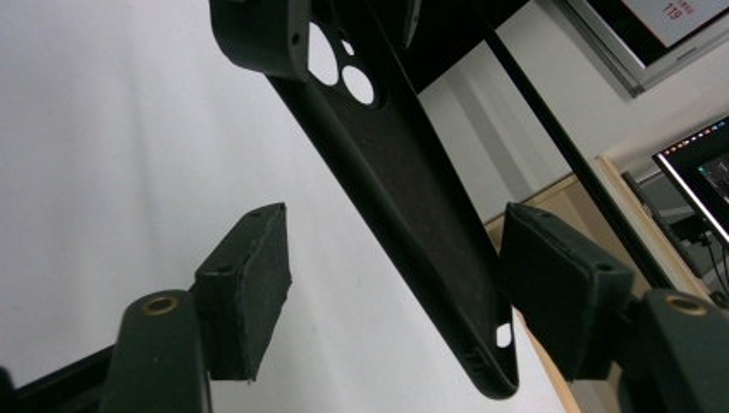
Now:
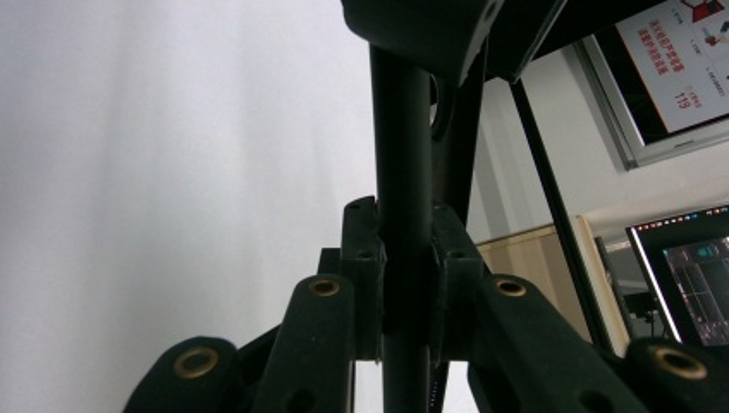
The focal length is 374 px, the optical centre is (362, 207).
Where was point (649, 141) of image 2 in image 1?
[649, 62]
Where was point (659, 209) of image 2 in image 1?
[681, 126]
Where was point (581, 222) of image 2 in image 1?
[602, 162]
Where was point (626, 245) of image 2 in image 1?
[658, 173]
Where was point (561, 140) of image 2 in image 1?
[558, 87]
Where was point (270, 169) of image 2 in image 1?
[255, 177]
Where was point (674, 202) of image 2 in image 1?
[695, 115]
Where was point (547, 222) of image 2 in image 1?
[567, 172]
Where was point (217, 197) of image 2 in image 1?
[206, 212]
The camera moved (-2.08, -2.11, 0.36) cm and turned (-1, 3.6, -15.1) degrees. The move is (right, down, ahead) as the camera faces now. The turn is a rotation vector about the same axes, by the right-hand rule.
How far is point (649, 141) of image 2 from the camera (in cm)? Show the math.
Match in image 1: (649, 62)
Lens distortion: small
With the camera's turn undone = (649, 62) rotated by (1, -3.6, 15.1) degrees = (642, 135)
Parallax in x = 642 - 649 = -7 px, too small to triangulate
Depth ≈ 122.0 cm
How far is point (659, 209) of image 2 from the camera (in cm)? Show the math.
Match in image 1: (681, 126)
Lens distortion: small
With the camera's turn undone = (681, 126) rotated by (1, -3.6, 15.1) degrees = (653, 202)
Parallax in y = 202 - 209 = -7 px, too small to triangulate
Depth ≈ 138.7 cm
